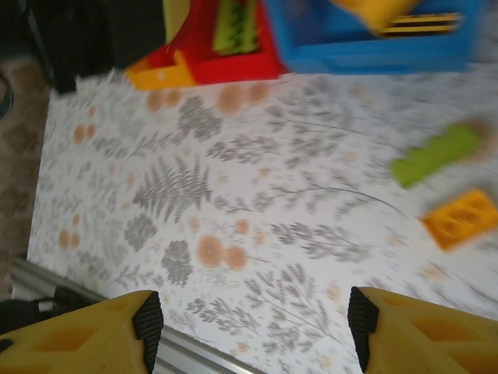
Horizontal centring check: should the orange brick at (461,219) move left or right, with the camera held still?
[A] right
[B] left
Answer: B
Looking at this photo, which direction (right or left) should the gripper shift to avoid the green brick at (436,154)?
[A] right
[B] left
Answer: B
To reach the green brick at (436,154), which vertical direction in the picture must the orange brick at (461,219) travel?
[A] up
[B] down
Answer: A
